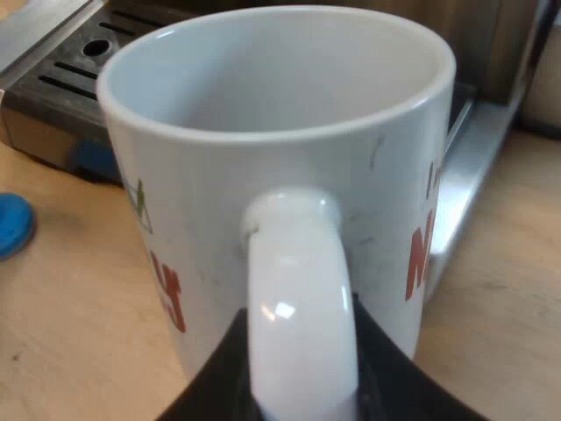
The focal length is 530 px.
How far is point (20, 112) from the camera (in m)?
0.354
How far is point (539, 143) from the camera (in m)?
0.366
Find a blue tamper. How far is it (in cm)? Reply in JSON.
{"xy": [10, 224], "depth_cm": 34.5}
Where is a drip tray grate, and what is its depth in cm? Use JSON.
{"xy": [79, 66], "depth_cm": 36.7}
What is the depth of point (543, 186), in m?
0.344
